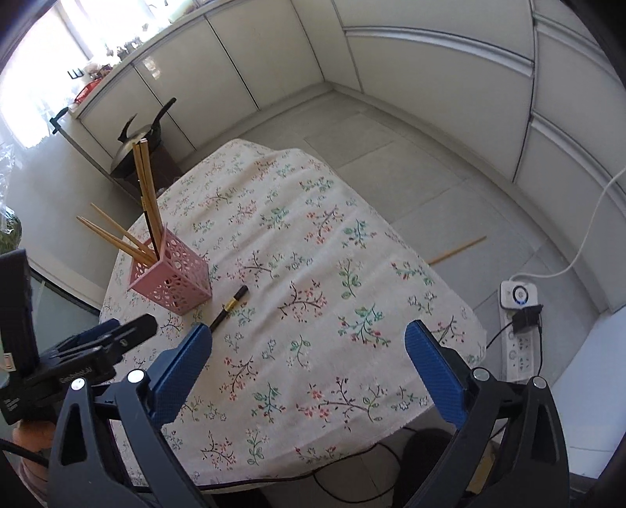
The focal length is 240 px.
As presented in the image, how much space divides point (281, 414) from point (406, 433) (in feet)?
1.03

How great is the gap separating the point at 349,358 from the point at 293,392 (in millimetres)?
67

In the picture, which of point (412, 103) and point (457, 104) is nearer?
point (457, 104)

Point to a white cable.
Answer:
(589,229)

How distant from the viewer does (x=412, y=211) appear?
58.7cm

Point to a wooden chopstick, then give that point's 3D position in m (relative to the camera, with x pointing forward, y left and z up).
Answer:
(458,249), at (0.490, -0.351, 0.020)

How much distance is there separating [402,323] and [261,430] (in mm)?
184

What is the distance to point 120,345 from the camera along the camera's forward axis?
115 mm

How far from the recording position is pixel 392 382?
19.2cm

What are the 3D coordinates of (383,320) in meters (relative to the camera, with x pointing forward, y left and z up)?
(0.224, -0.073, -0.061)

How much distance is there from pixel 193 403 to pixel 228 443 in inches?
2.92

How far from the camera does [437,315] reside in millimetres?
207

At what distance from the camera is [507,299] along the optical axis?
35.1 cm

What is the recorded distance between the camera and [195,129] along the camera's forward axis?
40.51 inches

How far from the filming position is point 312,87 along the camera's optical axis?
1099mm

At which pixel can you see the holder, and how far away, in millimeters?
[172, 281], 269 millimeters

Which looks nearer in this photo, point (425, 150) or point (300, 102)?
point (425, 150)

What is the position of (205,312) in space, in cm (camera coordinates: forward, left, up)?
(30.9, 14.4, -7.4)

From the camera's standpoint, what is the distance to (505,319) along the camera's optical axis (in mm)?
353

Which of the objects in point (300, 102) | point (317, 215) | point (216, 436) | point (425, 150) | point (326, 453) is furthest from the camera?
point (300, 102)
